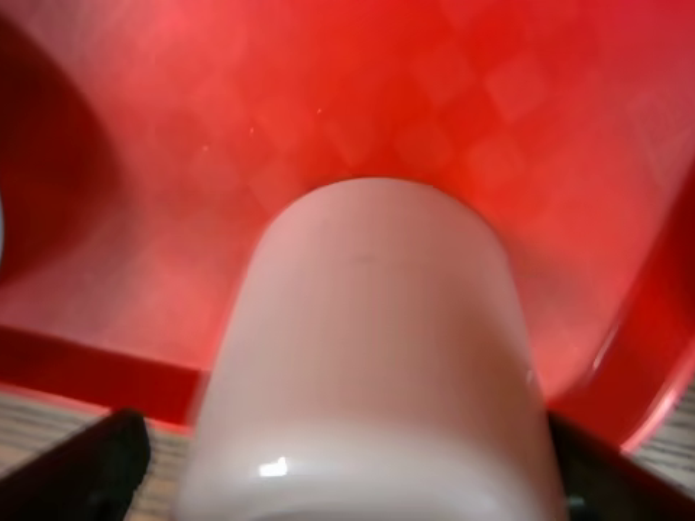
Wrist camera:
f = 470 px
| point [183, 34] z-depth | 11 cm |
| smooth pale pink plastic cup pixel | [369, 348] |
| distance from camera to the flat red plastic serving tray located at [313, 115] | 12 cm |
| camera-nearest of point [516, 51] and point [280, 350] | point [280, 350] |
